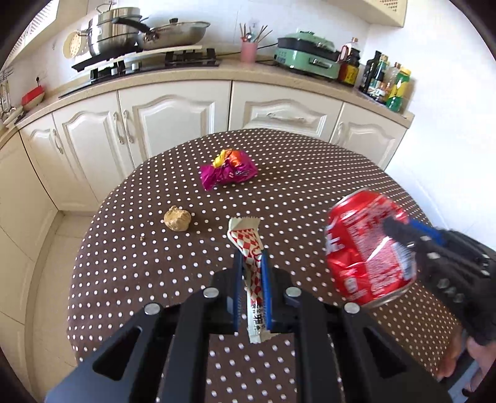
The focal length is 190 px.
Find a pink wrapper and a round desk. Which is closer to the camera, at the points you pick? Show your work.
Pink wrapper: pixel (228, 170), depth: about 23.0 cm
Round desk: pixel (310, 173), depth: about 28.3 cm
Comparison: 23.0 < 28.3
Answer: pink wrapper
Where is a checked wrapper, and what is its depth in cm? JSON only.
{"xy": [248, 244], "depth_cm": 12.2}
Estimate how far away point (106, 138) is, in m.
0.58
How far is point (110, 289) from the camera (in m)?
0.13
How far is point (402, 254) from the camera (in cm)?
11.7
